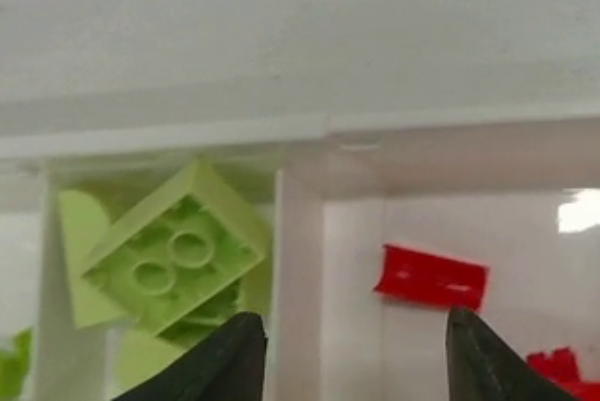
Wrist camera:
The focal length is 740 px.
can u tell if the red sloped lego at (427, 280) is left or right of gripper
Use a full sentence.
The red sloped lego at (427, 280) lies to the gripper's right.
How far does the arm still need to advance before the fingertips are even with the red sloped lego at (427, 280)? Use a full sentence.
The remaining forward travel before the fingers are even with the red sloped lego at (427, 280) is 5.7 centimeters.
